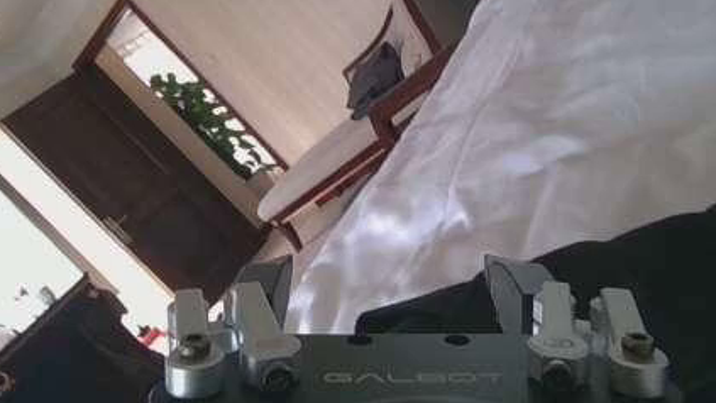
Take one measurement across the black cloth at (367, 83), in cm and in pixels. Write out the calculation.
Real size ~ 40.4 cm
Edge pixels: (347, 105), (397, 54)
Size in pixels = sqrt((397 - 347)**2 + (105 - 54)**2) = 71 px
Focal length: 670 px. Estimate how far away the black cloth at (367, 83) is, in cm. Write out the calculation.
Depth = focal length * real size / size in pixels = 670 * 40.4 / 71 = 381.2 cm
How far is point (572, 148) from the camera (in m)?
0.494
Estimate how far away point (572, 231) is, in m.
0.388
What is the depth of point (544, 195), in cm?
46.2
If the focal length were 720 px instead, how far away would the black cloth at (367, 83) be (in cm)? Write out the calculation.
Depth = focal length * real size / size in pixels = 720 * 40.4 / 71 = 409.7 cm
